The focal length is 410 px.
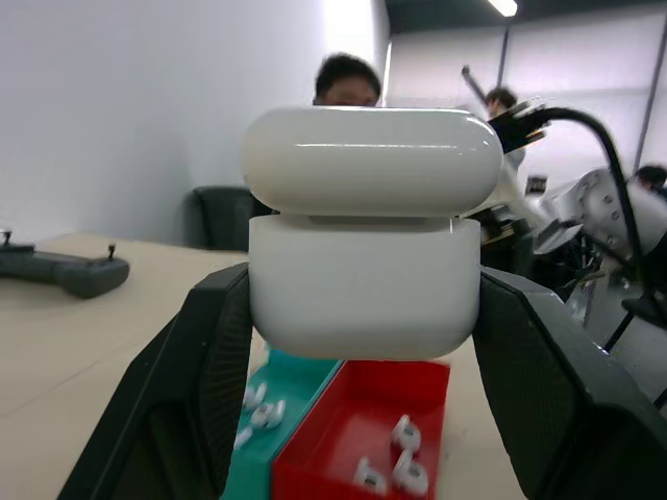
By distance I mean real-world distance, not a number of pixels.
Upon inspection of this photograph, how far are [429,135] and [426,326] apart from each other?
0.037m

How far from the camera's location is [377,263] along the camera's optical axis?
0.278 feet

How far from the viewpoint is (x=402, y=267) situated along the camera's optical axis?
85 mm

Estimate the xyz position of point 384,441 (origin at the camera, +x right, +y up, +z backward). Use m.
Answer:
(0.036, -0.130, -0.282)

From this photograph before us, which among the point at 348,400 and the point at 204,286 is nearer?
the point at 204,286

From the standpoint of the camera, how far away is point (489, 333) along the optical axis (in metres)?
0.087

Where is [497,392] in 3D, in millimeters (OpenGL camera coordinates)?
(33, -28, -81)

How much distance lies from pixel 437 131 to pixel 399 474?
22.4cm

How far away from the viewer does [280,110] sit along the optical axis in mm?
83

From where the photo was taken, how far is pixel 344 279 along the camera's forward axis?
0.278 feet

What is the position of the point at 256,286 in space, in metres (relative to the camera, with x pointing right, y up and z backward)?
(-0.016, -0.007, -0.089)

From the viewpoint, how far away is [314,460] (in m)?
0.258

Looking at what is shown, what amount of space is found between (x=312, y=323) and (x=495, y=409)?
41mm

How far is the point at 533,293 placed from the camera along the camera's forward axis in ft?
0.251

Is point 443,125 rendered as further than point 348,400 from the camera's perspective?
No

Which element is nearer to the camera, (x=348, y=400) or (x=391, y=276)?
(x=391, y=276)

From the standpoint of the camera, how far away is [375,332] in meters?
0.084

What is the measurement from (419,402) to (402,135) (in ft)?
0.938

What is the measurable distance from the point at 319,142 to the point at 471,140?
0.093ft

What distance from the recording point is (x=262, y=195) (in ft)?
0.271

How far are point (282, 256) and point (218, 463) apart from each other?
0.040m
